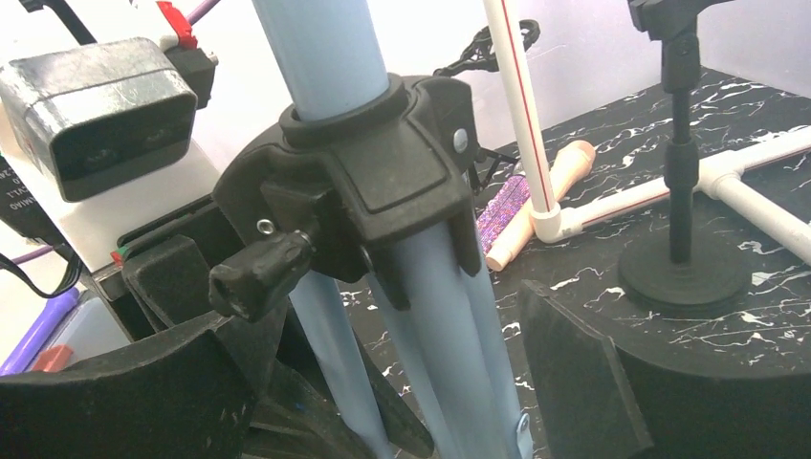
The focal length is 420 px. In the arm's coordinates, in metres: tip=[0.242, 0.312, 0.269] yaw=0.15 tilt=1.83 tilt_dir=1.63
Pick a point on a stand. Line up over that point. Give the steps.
Stand: pixel (685, 276)
Spot straight below the gripper: below the picture
Error right in the picture ≈ 0.201 m
Error up in the picture ≈ 0.175 m
Picture right, in the arm's axes = (cos(yaw), sin(yaw)) = (cos(0.15), sin(0.15)) = (0.989, 0.149)
Picture up, in the arm's axes = (-sin(yaw), cos(yaw)) = (-0.149, 0.989)
Move = error right * picture right + error up * picture up = 0.201 * (0.989, 0.149) + 0.175 * (-0.149, 0.989) = (0.173, 0.203) m
New position = tip + move = (0.242, 0.312) + (0.173, 0.203) = (0.415, 0.515) m
Distance to move = sqrt(0.173^2 + 0.203^2) = 0.267 m
Lined up before the move (within 0.02 m)? 0.267 >= 0.02, so no
